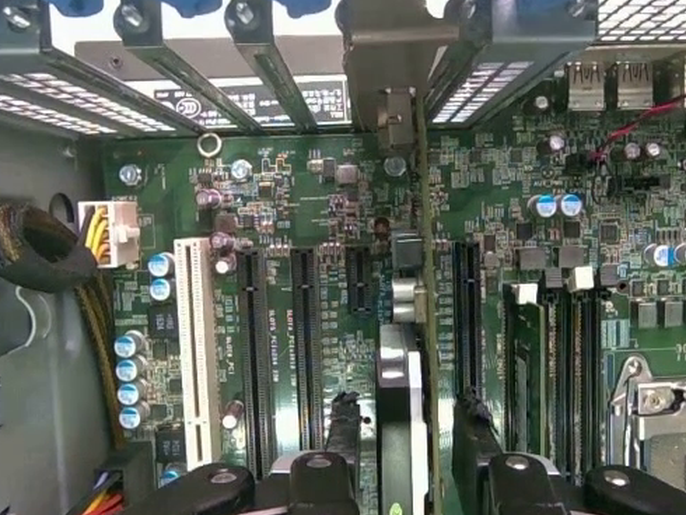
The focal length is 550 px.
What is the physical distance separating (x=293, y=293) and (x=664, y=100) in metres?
0.15

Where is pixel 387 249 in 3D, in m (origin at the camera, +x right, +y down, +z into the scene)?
(0.017, -0.003, 0.211)

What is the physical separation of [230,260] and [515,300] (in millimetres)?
105

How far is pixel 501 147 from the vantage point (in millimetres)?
207

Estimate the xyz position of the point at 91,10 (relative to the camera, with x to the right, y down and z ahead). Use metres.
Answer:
(-0.044, -0.043, 0.098)

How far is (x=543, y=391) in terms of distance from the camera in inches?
8.02

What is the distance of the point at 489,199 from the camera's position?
0.684ft

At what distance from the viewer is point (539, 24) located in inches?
3.89

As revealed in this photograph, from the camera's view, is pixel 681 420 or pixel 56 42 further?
pixel 681 420

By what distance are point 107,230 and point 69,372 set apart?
0.175ft

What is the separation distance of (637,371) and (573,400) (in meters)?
0.03

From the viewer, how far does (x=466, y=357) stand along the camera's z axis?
0.694 ft

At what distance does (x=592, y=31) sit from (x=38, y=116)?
0.485ft

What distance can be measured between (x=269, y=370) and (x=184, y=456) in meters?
0.05

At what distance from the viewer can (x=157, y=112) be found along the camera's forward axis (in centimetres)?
16.9

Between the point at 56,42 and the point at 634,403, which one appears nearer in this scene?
the point at 56,42

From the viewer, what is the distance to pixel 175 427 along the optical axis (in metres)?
0.22

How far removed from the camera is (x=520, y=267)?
20.7 cm

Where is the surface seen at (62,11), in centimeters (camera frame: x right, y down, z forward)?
(-4.9, -4.3, 9.8)

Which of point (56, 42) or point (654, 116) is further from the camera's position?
point (654, 116)

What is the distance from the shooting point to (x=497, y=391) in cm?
21.3
